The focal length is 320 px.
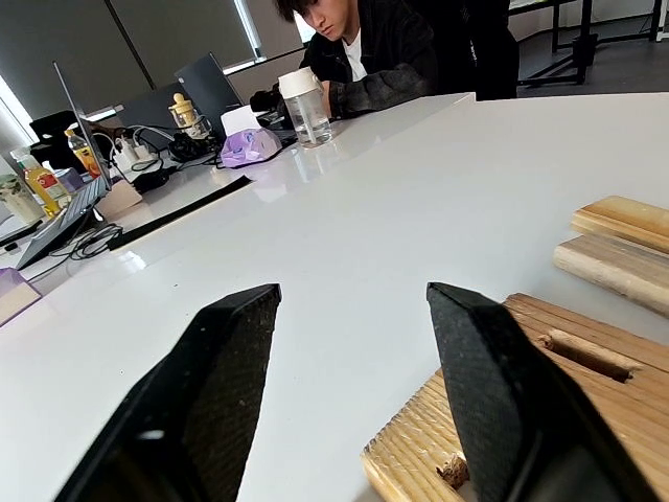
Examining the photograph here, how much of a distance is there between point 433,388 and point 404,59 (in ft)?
3.122

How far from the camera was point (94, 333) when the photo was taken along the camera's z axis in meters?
0.349

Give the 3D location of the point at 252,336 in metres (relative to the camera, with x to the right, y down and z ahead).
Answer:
(-0.022, 0.016, 0.077)

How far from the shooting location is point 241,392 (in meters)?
0.071

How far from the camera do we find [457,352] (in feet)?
0.257

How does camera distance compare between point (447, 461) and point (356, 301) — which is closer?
point (447, 461)

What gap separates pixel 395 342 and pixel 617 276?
5.68 inches

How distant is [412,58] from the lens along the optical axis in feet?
2.788

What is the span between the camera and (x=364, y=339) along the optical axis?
237 mm

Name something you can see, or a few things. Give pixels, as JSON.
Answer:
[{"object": "clear bottle", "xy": [305, 105]}]

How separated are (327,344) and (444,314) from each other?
0.549 ft

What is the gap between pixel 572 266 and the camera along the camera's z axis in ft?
0.737

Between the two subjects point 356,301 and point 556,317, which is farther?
point 356,301

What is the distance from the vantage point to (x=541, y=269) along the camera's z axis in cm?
24.3

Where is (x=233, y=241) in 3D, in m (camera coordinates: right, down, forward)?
(-0.155, -0.042, 0.449)

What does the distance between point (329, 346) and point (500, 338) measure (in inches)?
7.31

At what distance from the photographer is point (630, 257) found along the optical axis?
200 millimetres

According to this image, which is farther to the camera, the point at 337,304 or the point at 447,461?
the point at 337,304
